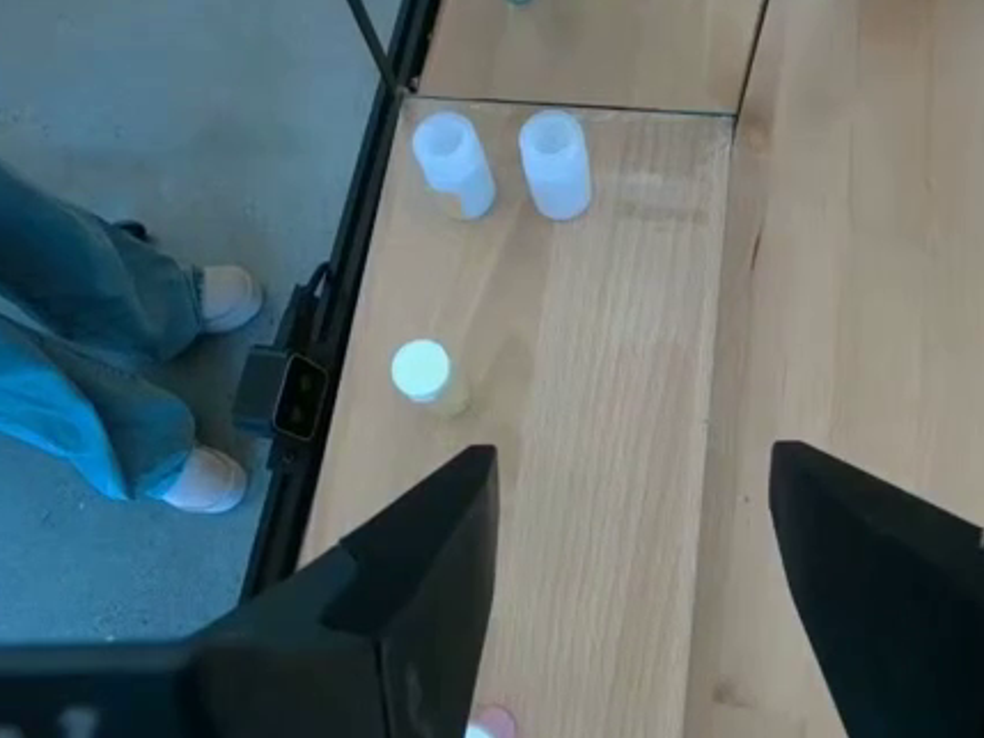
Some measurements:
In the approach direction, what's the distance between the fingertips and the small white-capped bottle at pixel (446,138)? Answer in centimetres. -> 28.3 cm
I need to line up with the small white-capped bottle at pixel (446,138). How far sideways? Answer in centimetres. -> left: 7.1 cm
